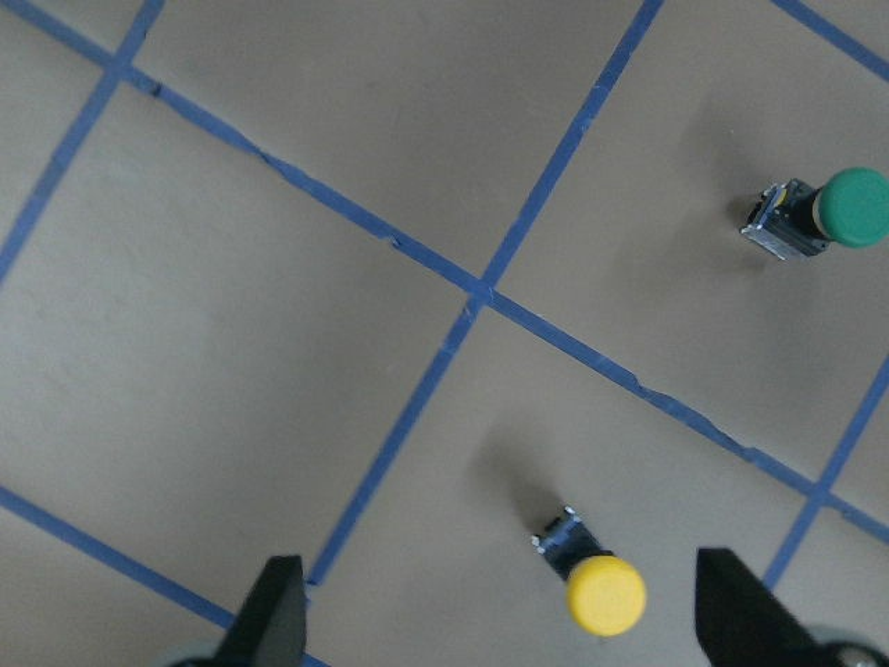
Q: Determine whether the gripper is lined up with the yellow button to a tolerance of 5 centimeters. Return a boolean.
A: false
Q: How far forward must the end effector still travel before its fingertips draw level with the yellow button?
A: approximately 14 centimeters
